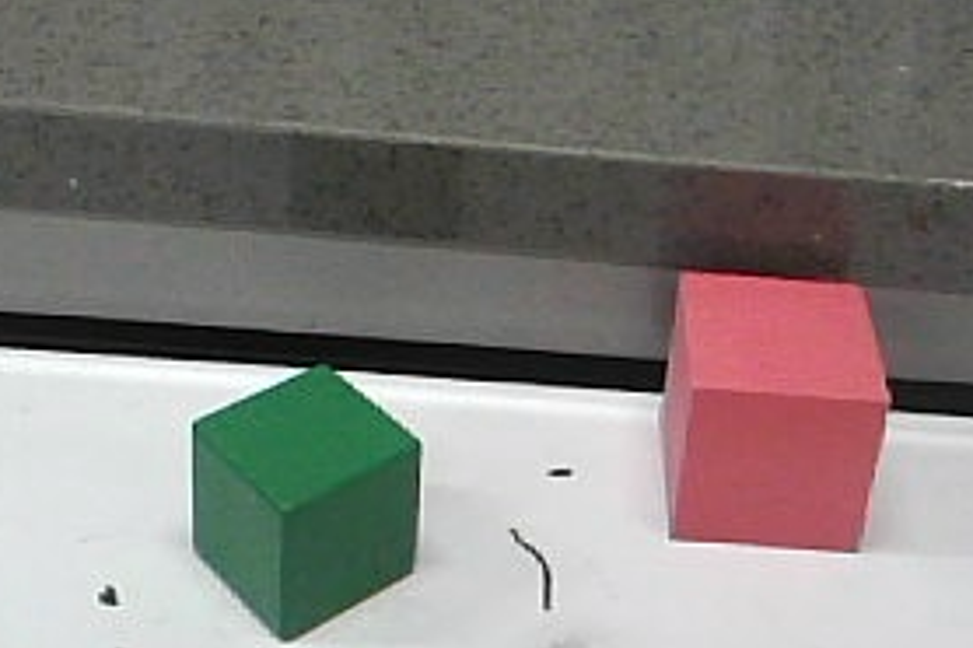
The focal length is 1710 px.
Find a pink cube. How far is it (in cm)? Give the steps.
Pixel: (771, 418)
Opposite edges: (765, 545), (784, 280)
Size in the image = √((784 − 765)² + (545 − 280)²) = 266 px
True size ≈ 8.2 cm
Distance = focal length × true size ÷ size in the image = 1710 × 8.2 ÷ 266 = 52.7 cm
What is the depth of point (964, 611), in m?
0.51
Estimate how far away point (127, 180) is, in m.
0.56
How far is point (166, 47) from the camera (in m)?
0.58
